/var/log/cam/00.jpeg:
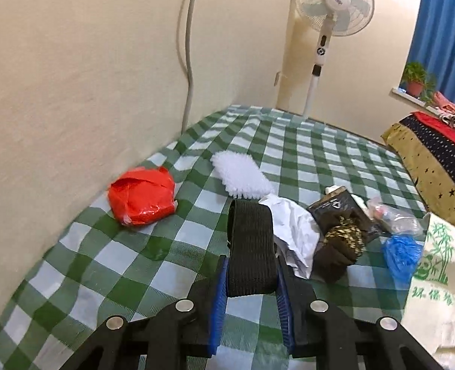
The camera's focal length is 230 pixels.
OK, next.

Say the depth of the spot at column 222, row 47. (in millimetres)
443 millimeters
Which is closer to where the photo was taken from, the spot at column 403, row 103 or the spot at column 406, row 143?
The spot at column 406, row 143
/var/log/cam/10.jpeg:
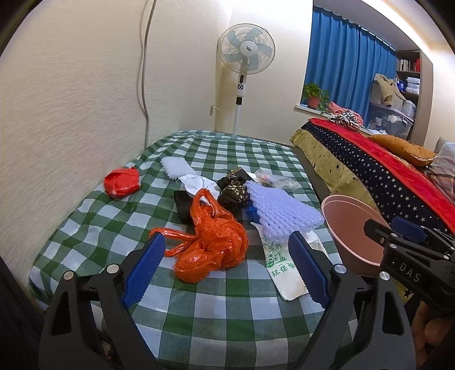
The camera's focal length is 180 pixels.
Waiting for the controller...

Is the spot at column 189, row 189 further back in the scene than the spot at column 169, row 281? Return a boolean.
True
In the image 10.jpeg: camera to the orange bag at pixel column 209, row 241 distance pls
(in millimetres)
198 millimeters
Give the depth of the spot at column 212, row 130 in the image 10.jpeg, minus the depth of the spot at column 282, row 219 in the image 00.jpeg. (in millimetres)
1373 millimeters
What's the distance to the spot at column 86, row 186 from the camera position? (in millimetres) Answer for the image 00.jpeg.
231 millimeters
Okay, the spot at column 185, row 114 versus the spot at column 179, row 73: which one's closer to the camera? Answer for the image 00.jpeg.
The spot at column 179, row 73
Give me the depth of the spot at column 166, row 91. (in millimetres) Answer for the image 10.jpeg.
508 millimeters
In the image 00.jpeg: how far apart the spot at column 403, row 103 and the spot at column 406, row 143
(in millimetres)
660 millimeters
